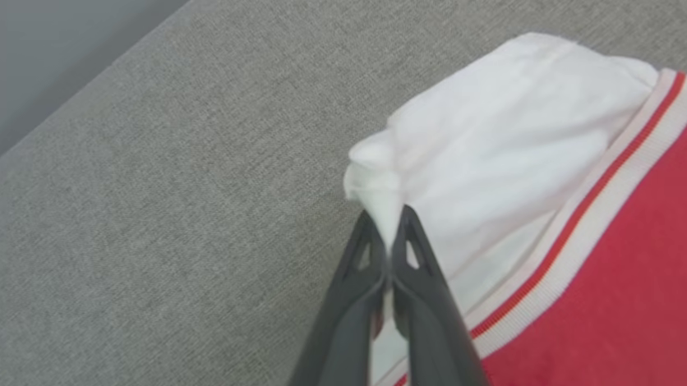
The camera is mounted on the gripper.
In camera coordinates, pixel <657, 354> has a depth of 5 inches.
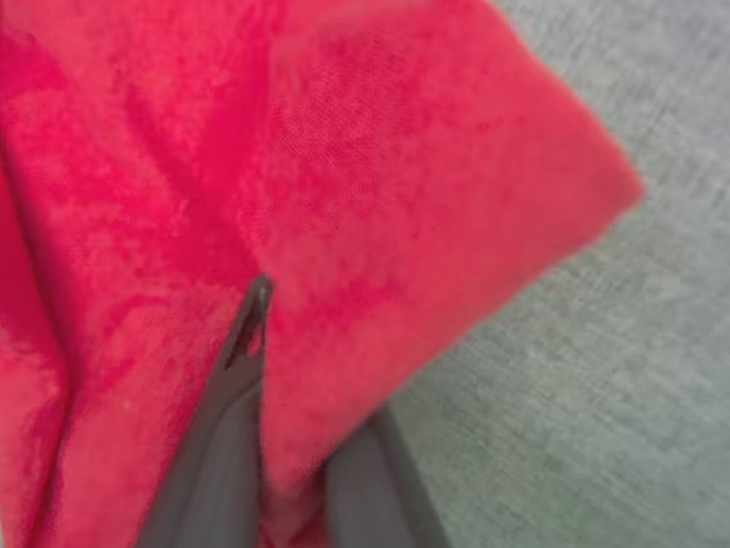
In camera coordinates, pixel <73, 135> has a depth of 5 inches.
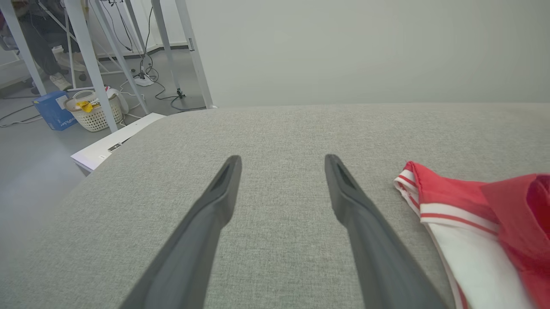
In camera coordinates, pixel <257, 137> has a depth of 12 inches.
